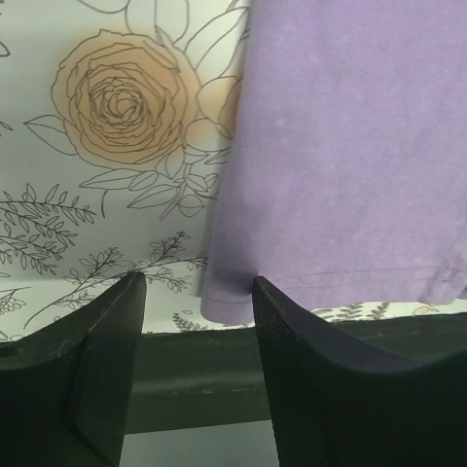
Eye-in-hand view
gripper lateral delta to the lavender fabric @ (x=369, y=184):
Right by 6.2 cm
approach-axis distance from the jaw tips to the lavender fabric:
2.0 cm
